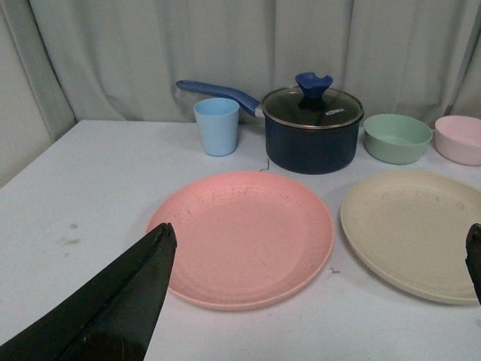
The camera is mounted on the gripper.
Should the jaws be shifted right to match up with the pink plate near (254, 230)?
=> nope
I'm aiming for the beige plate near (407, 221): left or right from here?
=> right
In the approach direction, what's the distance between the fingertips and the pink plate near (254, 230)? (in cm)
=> 27.1 centimetres
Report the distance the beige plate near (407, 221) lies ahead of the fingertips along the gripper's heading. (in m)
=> 0.290 metres
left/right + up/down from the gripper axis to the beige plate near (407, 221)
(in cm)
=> right: 16.2 centimetres / down: 25.3 centimetres
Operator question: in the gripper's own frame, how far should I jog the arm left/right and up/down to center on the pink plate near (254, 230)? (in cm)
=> left: 4.2 centimetres / down: 25.0 centimetres
